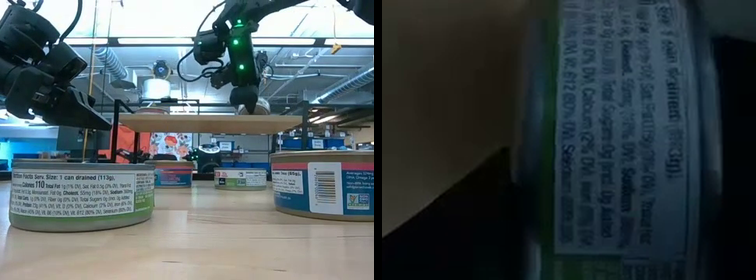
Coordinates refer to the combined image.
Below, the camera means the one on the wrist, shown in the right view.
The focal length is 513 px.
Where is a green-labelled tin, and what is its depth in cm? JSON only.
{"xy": [620, 162], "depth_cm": 8.2}
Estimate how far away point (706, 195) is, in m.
0.083
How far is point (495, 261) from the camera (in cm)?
8.6
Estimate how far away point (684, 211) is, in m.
0.081
